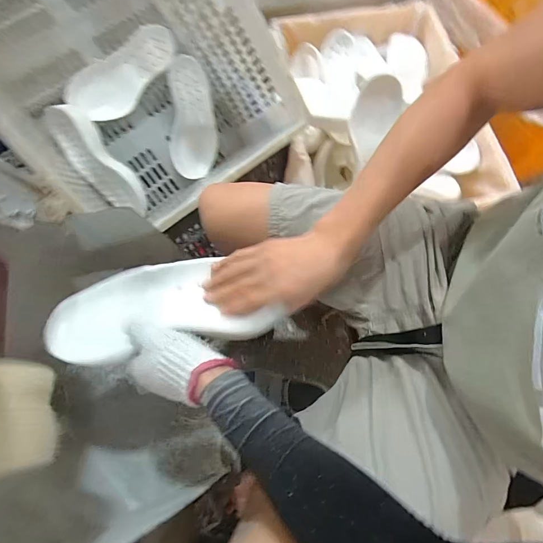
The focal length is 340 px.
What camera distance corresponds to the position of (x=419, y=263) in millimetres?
456

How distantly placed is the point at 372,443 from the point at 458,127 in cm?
36.2

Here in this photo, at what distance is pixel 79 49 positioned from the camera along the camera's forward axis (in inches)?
34.96

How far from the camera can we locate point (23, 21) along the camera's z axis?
84.0cm

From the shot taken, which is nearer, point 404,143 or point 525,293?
point 525,293

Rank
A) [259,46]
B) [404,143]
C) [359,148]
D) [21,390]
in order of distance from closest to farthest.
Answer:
1. [21,390]
2. [404,143]
3. [259,46]
4. [359,148]

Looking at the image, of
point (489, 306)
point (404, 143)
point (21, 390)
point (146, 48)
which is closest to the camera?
point (21, 390)

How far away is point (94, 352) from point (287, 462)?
0.276 m

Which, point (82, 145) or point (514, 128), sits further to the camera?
point (514, 128)

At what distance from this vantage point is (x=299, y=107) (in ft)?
2.231

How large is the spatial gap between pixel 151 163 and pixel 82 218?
55.4 cm

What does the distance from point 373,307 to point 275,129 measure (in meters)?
0.517

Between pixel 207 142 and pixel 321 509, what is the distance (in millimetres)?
941

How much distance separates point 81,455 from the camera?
58.4 cm

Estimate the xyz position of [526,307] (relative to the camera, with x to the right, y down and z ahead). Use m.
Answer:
(0.208, 0.029, 0.273)

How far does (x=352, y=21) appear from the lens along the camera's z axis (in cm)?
94.7

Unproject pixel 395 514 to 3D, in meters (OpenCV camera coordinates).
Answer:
(0.097, 0.191, 0.268)

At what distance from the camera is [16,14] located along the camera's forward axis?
2.695 feet

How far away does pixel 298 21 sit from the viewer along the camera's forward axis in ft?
3.091

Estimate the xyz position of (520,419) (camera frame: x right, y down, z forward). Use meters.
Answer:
(0.186, 0.110, 0.251)

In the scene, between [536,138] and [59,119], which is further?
[536,138]

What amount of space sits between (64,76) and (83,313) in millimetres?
752

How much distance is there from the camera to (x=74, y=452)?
1.919 ft
